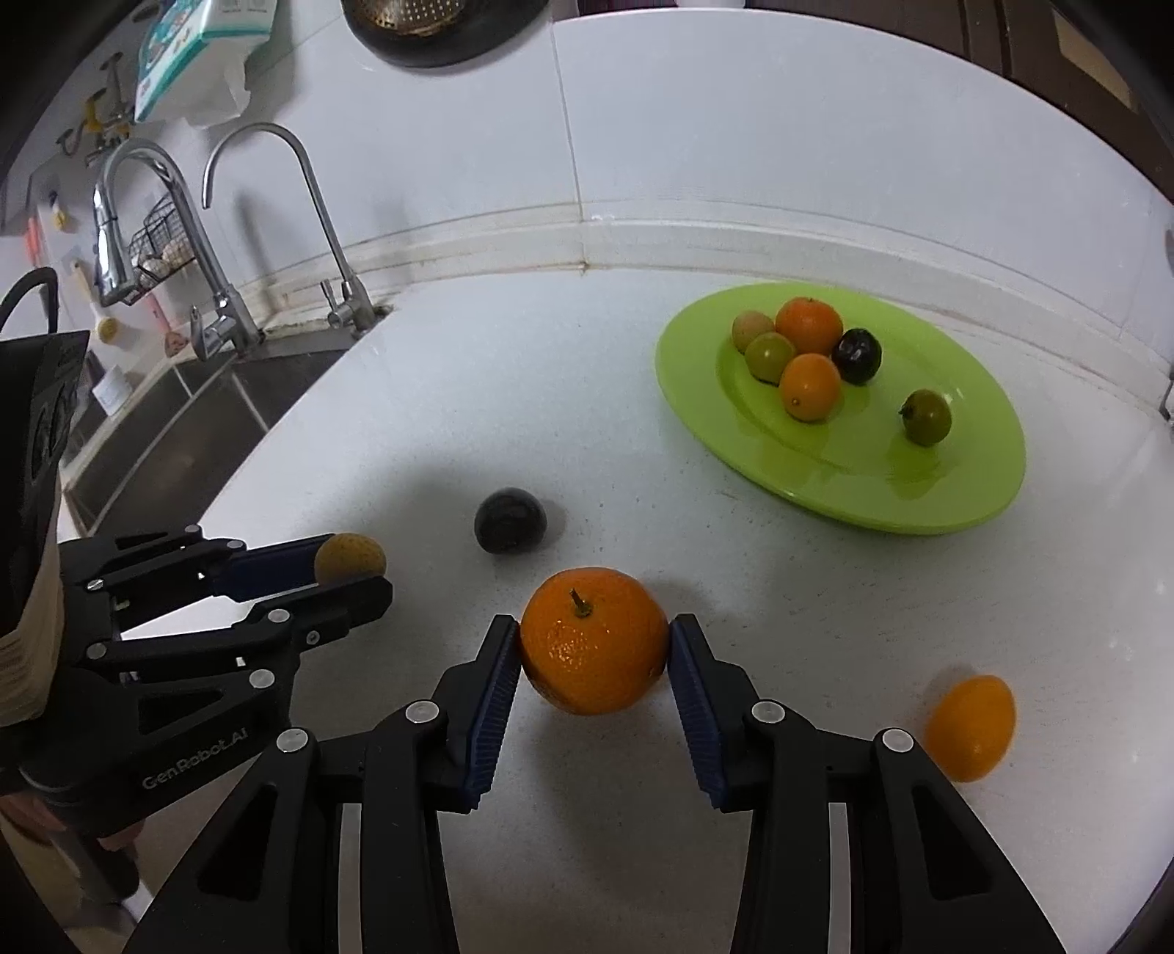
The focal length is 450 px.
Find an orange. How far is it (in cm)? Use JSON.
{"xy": [593, 627], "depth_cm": 10.0}
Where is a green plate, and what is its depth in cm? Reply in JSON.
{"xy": [853, 468], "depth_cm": 18.0}
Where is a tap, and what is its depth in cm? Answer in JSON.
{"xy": [356, 312], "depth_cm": 37.9}
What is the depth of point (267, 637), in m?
0.093
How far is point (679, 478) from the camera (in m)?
0.196
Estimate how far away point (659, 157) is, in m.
0.288
